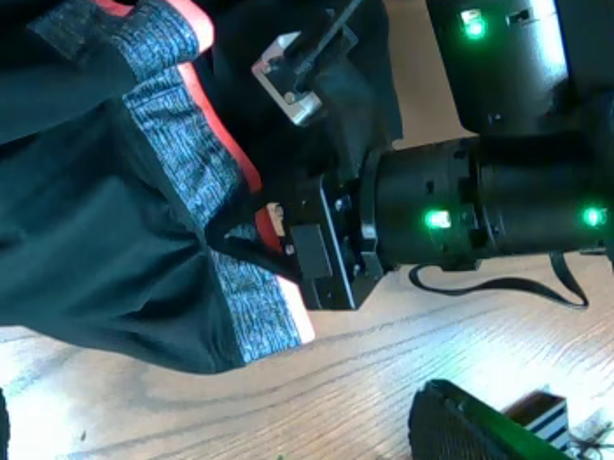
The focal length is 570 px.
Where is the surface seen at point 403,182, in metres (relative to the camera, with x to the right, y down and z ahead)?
(0.042, -0.021, 0.264)

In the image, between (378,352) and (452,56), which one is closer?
(452,56)

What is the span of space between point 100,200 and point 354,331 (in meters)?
0.239

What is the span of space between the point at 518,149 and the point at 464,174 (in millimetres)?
23

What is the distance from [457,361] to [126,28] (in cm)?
41.8

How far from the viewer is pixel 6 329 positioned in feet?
0.918

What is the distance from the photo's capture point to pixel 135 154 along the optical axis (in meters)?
0.297

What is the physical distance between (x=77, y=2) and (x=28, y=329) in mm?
174

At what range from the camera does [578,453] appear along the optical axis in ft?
2.333

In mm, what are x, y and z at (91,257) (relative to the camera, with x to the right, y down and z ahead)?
(-115, 15, 291)

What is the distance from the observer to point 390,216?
0.876 ft

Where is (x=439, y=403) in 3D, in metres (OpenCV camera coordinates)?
(0.020, 0.027, 0.095)

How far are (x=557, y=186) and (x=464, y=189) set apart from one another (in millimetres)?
35

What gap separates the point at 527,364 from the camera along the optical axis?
627 millimetres

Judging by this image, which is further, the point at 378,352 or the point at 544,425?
the point at 544,425

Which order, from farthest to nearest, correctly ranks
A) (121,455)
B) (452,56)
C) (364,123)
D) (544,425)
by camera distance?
1. (544,425)
2. (121,455)
3. (364,123)
4. (452,56)

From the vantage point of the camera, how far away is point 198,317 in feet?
1.095

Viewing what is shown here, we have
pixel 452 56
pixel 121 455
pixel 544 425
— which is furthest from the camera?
pixel 544 425

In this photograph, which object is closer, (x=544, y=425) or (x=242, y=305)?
(x=242, y=305)

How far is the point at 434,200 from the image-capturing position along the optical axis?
0.258 m

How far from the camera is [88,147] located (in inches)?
11.37

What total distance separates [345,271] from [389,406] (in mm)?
259

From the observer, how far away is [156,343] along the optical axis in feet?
1.066
